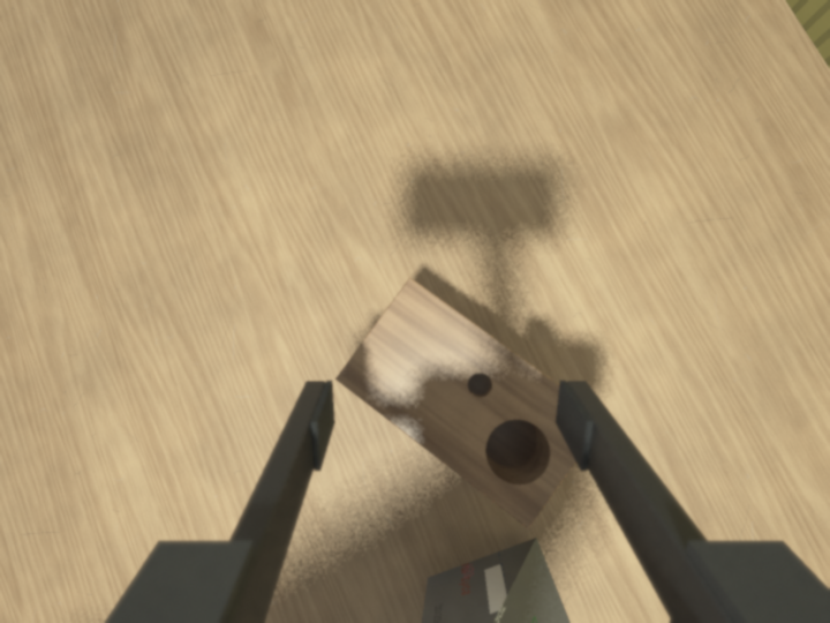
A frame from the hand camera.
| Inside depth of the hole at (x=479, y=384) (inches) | 0.5 in |
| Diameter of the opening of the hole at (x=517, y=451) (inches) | 1.1 in |
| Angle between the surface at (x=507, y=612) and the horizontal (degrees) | 65° |
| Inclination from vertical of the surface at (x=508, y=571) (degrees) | 0° |
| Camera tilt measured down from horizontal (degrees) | 82° |
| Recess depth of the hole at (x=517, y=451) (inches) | 1.3 in |
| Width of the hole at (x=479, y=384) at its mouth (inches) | 0.4 in |
